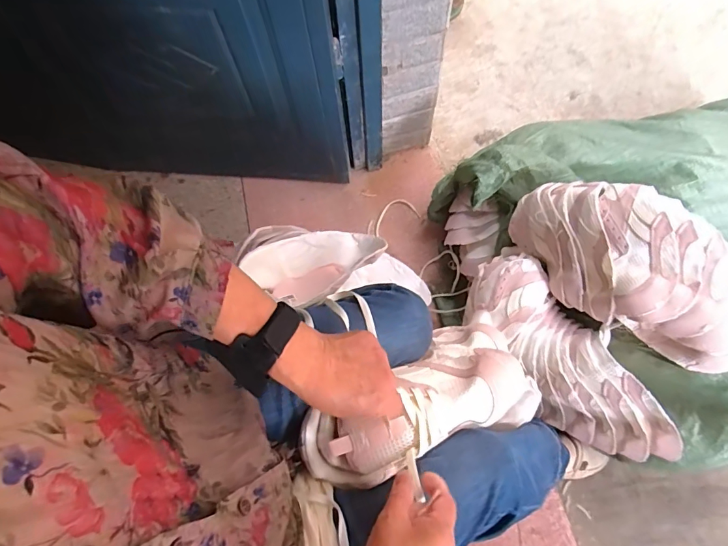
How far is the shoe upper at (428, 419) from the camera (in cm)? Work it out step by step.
Endpoints: (302, 457), (524, 365)
Real size ≈ 26.6 cm
Size in pixels = sqrt((524 - 302)^2 + (457 - 365)^2) = 240 px
Focal length ≈ 410 px
Depth = focal length * real size / size in pixels = 410 * 26.6 / 240 = 45.4 cm
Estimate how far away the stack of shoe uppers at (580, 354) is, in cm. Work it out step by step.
Endpoints: (481, 266), (644, 461)
Real size ≈ 42.2 cm
Size in pixels = sqrt((644 - 481)^2 + (461 - 266)^2) = 254 px
Depth = focal length * real size / size in pixels = 410 * 42.2 / 254 = 68.1 cm
